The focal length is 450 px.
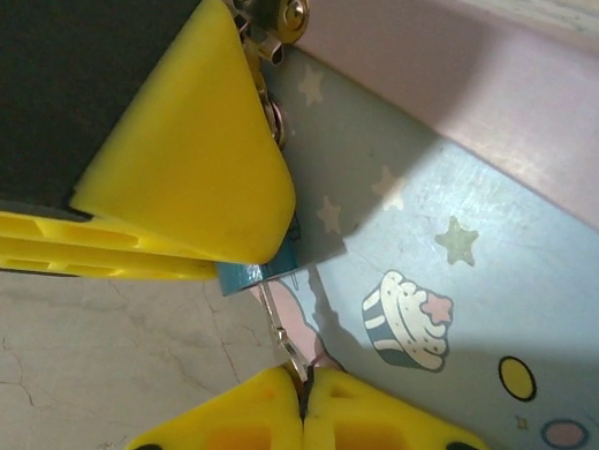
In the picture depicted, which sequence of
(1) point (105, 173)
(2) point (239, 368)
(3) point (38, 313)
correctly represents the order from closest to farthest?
(1) point (105, 173) < (2) point (239, 368) < (3) point (38, 313)

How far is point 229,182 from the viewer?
0.063 metres

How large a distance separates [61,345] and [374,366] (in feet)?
0.499

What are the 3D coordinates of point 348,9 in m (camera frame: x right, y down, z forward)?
(0.007, -0.031, 0.065)

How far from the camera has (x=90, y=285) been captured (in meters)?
0.197

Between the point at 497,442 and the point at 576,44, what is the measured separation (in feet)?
0.177

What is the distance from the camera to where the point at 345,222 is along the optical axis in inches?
3.09

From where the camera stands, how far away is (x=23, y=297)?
0.198 metres

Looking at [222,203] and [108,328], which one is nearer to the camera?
[222,203]

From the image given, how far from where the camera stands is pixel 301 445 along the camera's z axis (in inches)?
2.52

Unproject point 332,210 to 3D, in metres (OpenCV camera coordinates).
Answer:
(0.006, -0.003, 0.080)

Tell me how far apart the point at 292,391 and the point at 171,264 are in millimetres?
33

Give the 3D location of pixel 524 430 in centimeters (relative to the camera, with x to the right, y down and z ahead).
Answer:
(3.1, 2.8, 6.2)

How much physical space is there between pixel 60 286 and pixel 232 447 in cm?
15.7

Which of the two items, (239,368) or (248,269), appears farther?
(239,368)

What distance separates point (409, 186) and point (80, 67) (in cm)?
4.6

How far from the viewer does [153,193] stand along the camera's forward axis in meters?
0.052

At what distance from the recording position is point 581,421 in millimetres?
57

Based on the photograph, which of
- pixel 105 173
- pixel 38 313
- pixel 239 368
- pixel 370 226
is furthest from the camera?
pixel 38 313

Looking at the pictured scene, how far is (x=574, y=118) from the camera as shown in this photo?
47 mm

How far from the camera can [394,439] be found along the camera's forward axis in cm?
7.0
